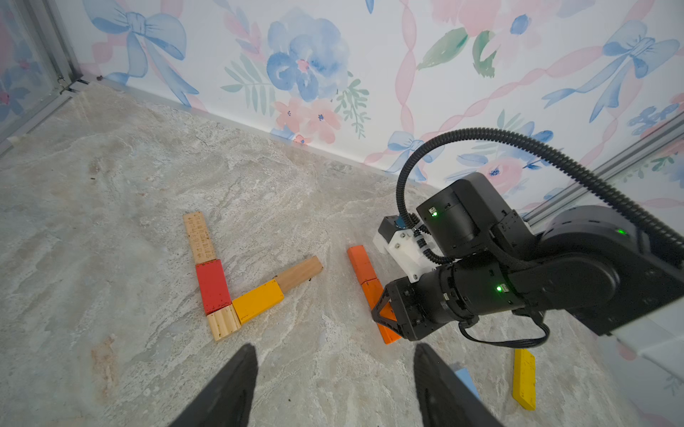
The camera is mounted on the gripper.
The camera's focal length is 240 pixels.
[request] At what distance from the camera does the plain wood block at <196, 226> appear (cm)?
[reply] Approximately 33.0 centimetres.
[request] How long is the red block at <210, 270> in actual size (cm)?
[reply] Approximately 6.0 centimetres.
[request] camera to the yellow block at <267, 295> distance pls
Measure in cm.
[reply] Approximately 31.6 centimetres.
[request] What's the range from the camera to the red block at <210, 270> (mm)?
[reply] Approximately 306 millimetres.
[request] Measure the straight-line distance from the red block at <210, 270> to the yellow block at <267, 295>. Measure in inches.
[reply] Approximately 3.1 inches.
